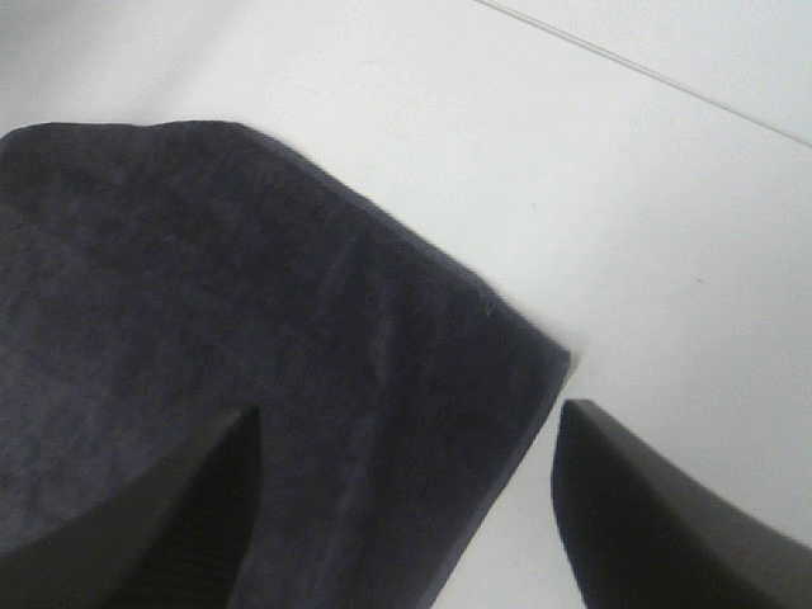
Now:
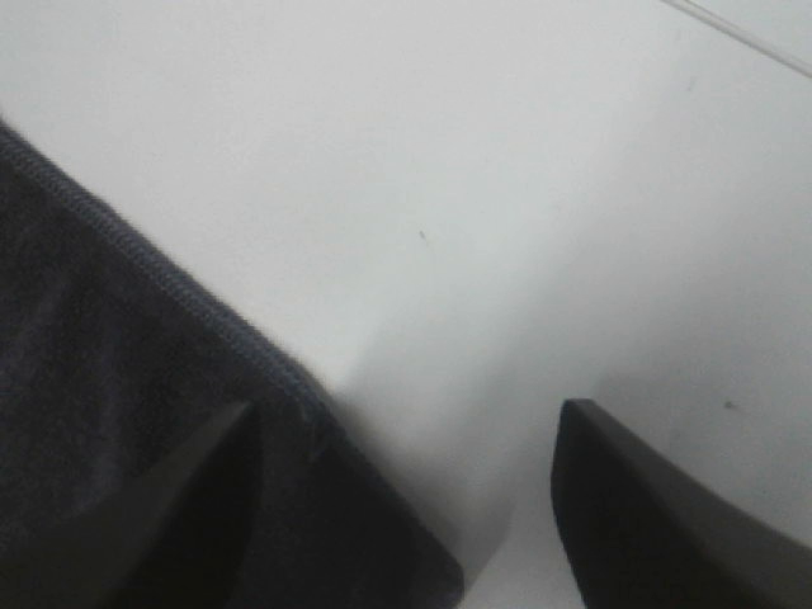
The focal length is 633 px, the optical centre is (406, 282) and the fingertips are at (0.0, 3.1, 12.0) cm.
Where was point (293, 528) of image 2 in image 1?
[480, 349]
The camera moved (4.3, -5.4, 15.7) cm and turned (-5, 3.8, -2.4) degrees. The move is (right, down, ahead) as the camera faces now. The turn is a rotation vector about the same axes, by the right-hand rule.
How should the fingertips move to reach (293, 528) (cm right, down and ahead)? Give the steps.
Same point in image 1: (480, 349)
Lens distortion: small
Corrected for the turn = (480, 349) rotated by (5, -3.8, 2.4) degrees = (436, 295)
Shift in y = 295 - 528 = -233 px
Pixels from centre = 295 - 282 = 13 px
Depth = (focal length * move down - pixels from centre * move ahead) / shift = (633 * (-5.4) - 13 * 15.7) / (-233) = (-3418.2 - 204.1) / (-233) = -3622.3 / (-233) = 15.5 cm
Right of the camera = (x - centre x) * depth / focal length = (293 - 406) * 15.5 / 633 = -2.8 cm
Down from the camera = (y - centre y) * depth / focal length = (528 - 282) * 15.5 / 633 = 6.0 cm
Offset = (right, down, depth) - fingertips = (-2.8, 6.0, 15.5) - (0.0, 3.1, 12.0) = (-2.8, 2.9, 3.5) cm
Between the fingers? no
